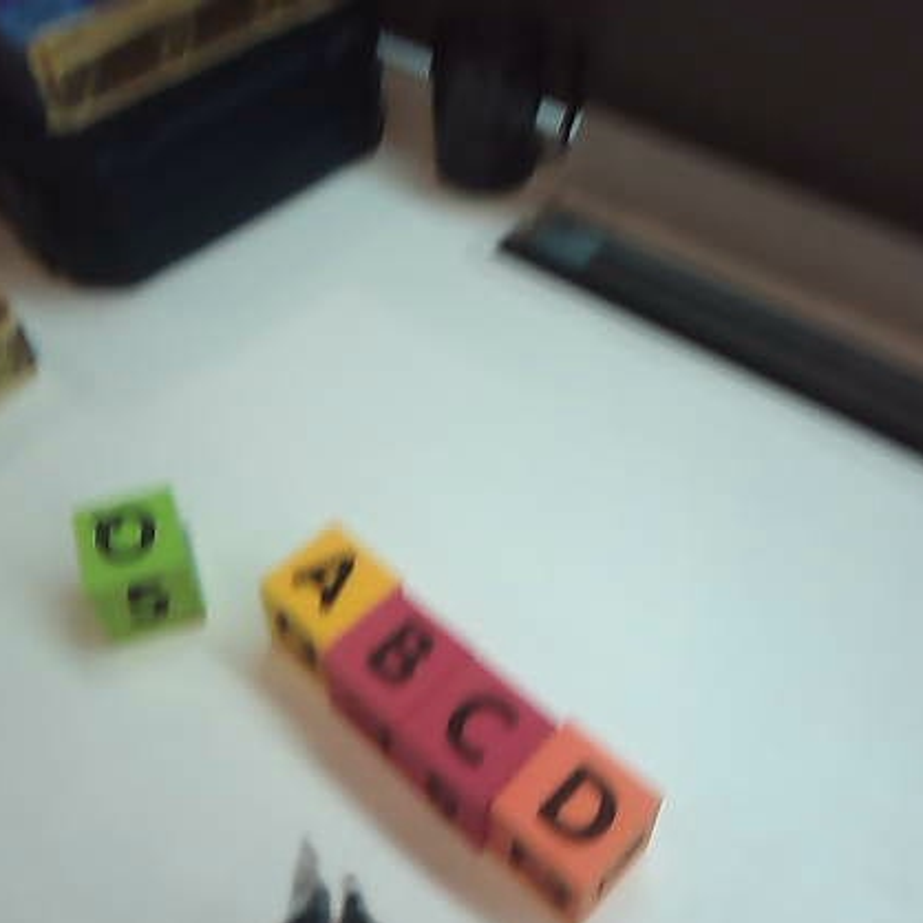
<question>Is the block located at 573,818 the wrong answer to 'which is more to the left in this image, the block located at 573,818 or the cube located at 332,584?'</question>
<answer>yes</answer>
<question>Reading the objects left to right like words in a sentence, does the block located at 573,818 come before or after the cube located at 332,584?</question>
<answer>after</answer>
